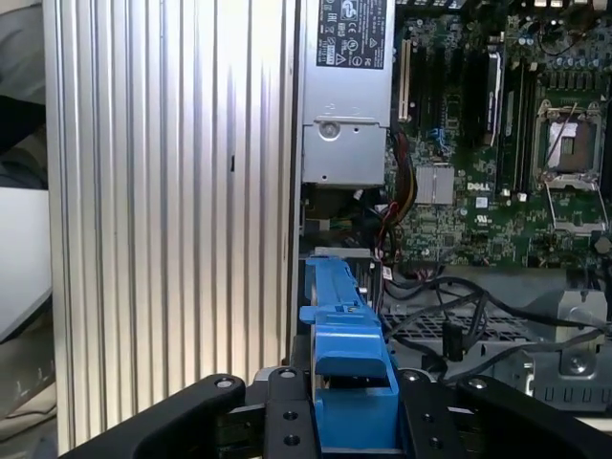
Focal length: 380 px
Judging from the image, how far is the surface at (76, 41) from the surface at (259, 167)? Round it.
27 cm
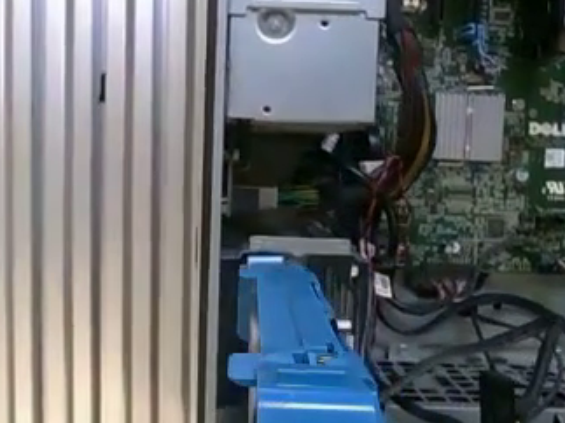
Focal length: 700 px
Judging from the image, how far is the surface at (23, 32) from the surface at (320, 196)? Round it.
24 cm
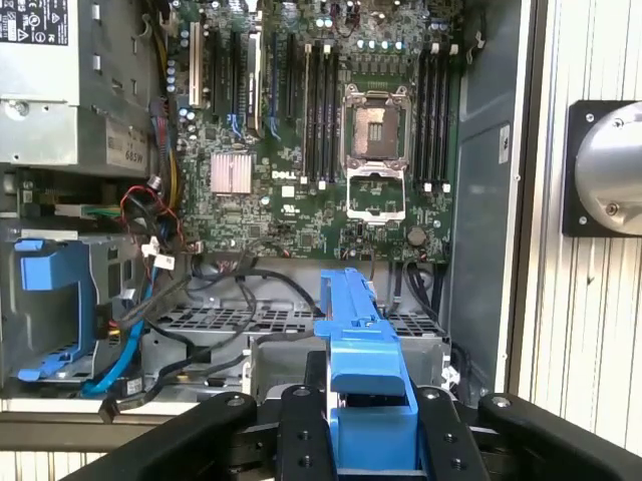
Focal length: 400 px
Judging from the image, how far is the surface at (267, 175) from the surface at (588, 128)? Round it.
38 cm
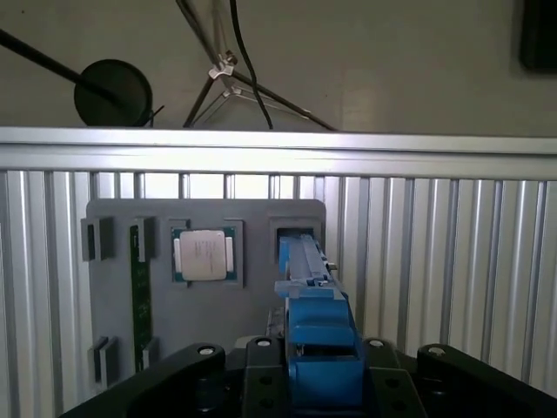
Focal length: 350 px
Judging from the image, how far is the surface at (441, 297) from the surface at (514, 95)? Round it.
109 cm
